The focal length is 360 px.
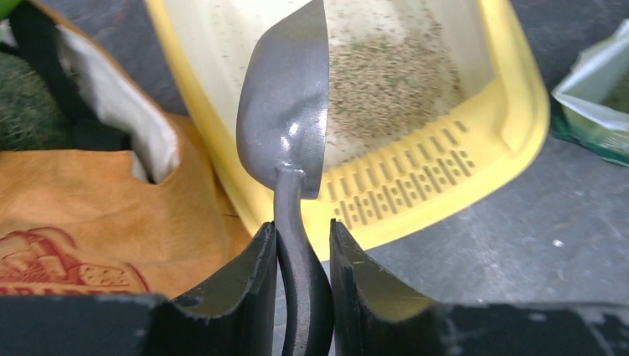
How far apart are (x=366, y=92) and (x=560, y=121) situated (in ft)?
0.66

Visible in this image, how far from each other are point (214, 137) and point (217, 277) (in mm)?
223

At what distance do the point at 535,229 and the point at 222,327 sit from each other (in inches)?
16.12

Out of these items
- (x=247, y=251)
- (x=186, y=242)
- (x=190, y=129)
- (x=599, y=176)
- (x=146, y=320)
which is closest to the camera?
(x=146, y=320)

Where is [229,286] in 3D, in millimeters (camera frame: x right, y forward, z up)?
(-20, 84, -25)

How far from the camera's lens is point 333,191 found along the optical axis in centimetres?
31.5

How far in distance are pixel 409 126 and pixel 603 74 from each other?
0.19m

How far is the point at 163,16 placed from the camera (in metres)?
0.28

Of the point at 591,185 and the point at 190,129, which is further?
the point at 591,185

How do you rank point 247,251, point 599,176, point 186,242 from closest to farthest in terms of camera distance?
point 247,251, point 186,242, point 599,176

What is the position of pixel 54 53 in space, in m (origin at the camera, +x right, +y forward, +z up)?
(-0.160, 0.220, 0.077)

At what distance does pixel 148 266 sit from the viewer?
8.88 inches

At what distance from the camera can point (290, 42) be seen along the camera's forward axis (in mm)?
163

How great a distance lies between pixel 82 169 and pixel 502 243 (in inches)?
15.10

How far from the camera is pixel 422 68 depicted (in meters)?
0.38

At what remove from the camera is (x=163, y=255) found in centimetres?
21.0

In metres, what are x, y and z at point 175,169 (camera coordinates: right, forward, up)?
(-0.064, 0.165, 0.004)

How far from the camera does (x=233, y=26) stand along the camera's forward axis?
0.41m

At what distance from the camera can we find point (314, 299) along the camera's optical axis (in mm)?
116

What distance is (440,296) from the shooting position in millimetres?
387

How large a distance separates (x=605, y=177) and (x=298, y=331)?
0.40 m

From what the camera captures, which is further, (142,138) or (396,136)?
(396,136)

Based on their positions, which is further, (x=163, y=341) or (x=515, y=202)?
(x=515, y=202)
